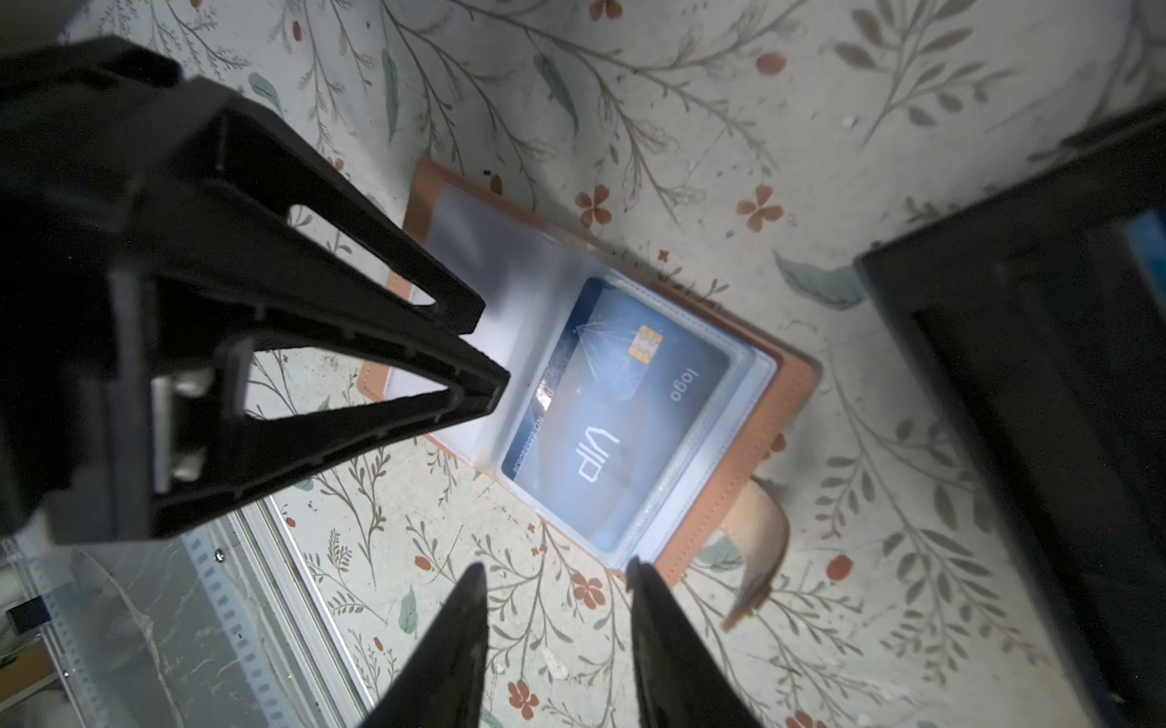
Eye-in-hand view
Q: How big is the blue card at 633,372 along its longest side (cm)? Answer in a sentence.
A: From one end to the other, the blue card at 633,372 is roughly 8.5 cm.
Q: Tell me if the blue card at 633,372 would slide into a 9.2 cm opening without touching the sides.
A: yes
Q: I want to know how far the blue card at 633,372 is from the camera. I need it in cm. Answer in a sentence.
A: The depth of the blue card at 633,372 is 14.2 cm.
